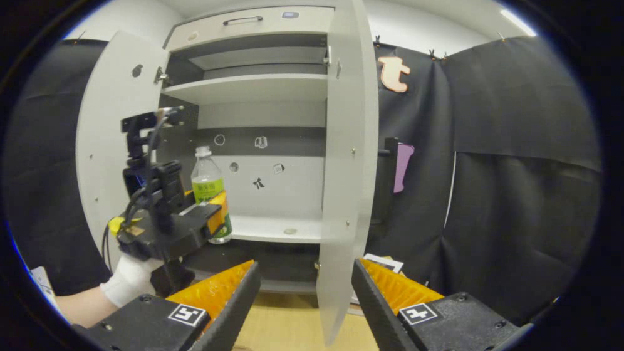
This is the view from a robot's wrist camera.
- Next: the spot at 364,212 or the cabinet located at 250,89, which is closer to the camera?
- It looks like the spot at 364,212 is nearer.
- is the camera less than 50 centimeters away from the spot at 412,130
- No.
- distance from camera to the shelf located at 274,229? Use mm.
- Roughly 469 millimeters from the viewpoint.
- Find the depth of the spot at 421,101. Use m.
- Estimated at 0.832 meters.
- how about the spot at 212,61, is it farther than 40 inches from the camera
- No.
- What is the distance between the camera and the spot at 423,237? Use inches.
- 37.2 inches from the camera.
